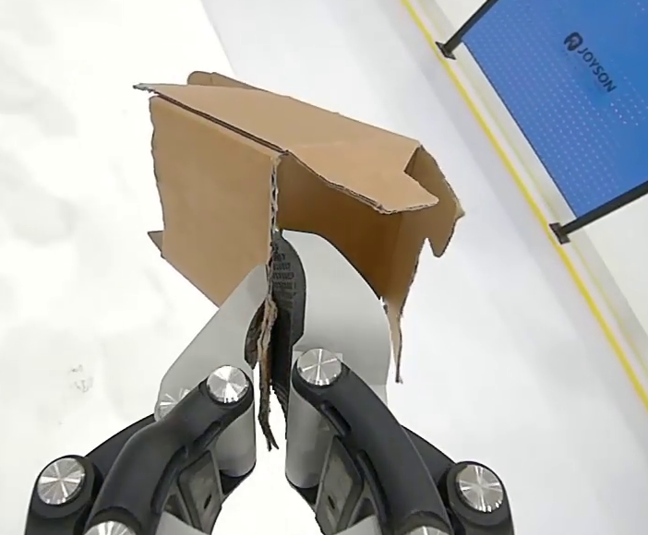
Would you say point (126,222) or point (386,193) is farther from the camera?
point (126,222)

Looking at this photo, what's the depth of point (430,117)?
roughly 2.287 m

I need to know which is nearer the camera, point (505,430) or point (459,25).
point (505,430)

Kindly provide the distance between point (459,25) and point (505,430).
roughly 2.272 m

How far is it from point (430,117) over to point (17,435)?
roughly 2.277 m

